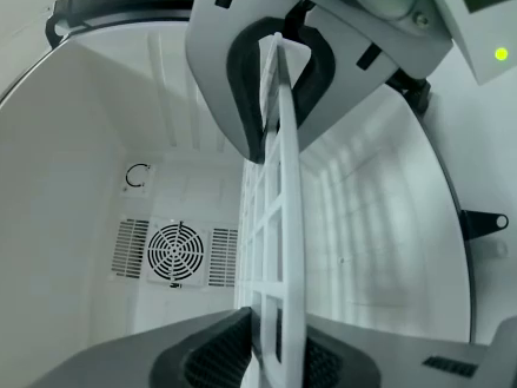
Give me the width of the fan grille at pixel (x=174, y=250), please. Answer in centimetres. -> 8.6 cm
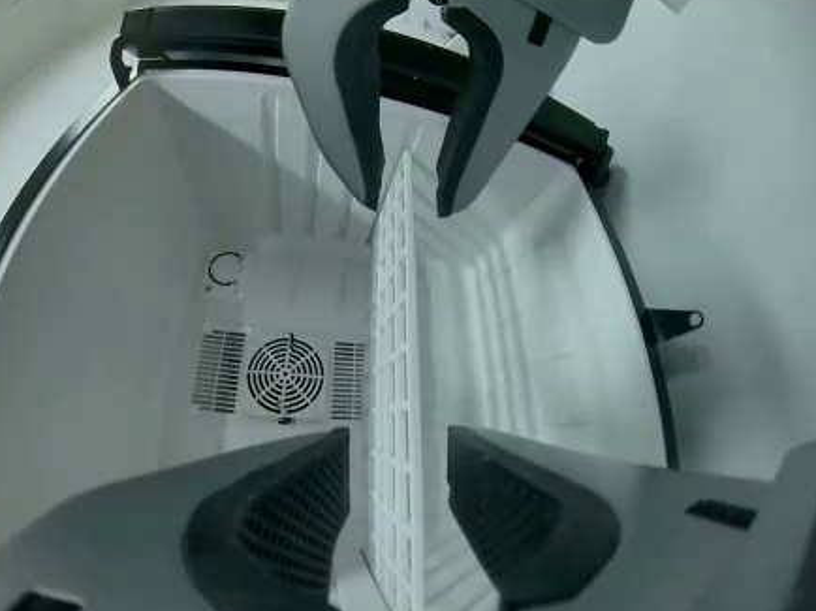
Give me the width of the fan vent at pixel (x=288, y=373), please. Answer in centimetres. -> 9.0 cm
